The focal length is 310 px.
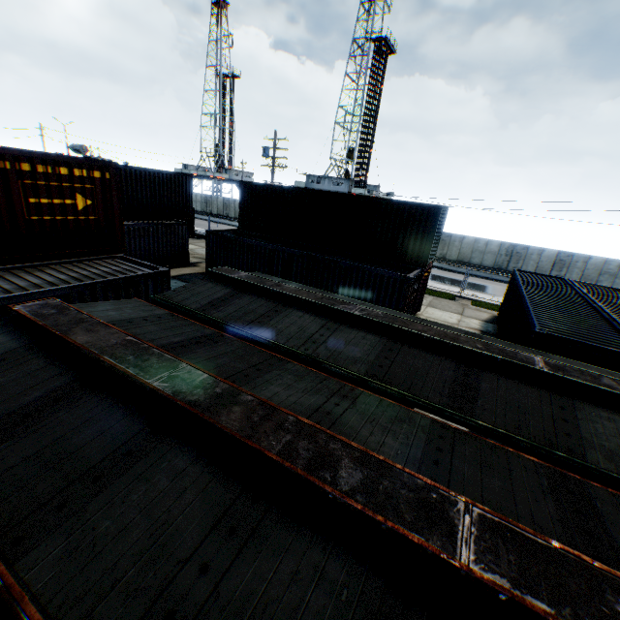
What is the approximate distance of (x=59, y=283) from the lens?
801cm

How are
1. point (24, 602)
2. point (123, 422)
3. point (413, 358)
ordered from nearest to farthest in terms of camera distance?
point (24, 602)
point (123, 422)
point (413, 358)

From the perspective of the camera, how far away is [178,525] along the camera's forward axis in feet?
7.01

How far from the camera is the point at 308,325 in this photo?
5.57 metres

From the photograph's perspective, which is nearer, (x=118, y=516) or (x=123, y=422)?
(x=118, y=516)

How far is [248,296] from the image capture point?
646 centimetres

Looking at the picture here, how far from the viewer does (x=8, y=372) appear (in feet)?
11.1

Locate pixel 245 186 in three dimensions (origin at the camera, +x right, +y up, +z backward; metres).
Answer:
(-4.06, 7.78, -19.52)

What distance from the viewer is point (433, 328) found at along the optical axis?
18.0 ft

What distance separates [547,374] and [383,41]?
168ft

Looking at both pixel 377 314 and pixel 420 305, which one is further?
pixel 420 305

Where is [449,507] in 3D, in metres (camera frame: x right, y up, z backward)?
(1.01, -1.42, -2.24)

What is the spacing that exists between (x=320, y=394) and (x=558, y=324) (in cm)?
997

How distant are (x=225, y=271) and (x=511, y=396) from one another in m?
6.02

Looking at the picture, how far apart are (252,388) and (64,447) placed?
1.72m

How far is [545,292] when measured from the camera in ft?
46.2

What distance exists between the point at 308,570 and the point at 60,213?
37.1 feet

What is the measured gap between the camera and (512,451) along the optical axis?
334 centimetres

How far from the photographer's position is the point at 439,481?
266 cm

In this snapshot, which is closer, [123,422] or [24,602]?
[24,602]

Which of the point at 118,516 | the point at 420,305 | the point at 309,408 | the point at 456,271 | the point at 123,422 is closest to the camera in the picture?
the point at 118,516

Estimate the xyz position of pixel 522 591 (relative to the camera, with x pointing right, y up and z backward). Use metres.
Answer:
(1.23, -1.62, -1.79)

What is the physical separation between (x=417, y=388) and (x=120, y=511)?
11.4 feet
